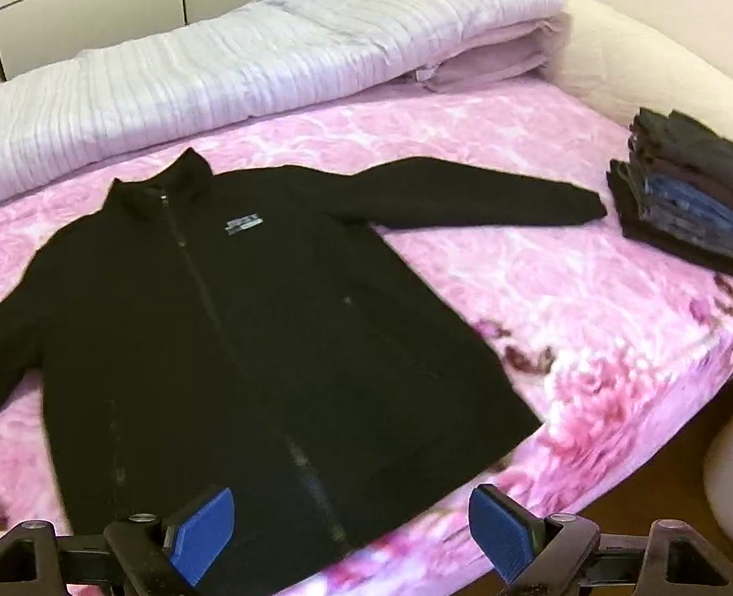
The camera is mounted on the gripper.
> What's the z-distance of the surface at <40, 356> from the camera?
In camera coordinates, the surface at <40, 356> has a depth of 50.8 centimetres.
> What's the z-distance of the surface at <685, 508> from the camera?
In camera coordinates, the surface at <685, 508> has a depth of 93.7 centimetres.
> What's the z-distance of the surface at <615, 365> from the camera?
In camera coordinates, the surface at <615, 365> has a depth of 57.5 centimetres.
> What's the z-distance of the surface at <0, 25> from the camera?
In camera coordinates, the surface at <0, 25> has a depth of 132.0 centimetres.
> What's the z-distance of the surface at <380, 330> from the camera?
In camera coordinates, the surface at <380, 330> has a depth of 58.1 centimetres.
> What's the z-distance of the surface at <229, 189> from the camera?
In camera coordinates, the surface at <229, 189> has a depth of 76.7 centimetres.
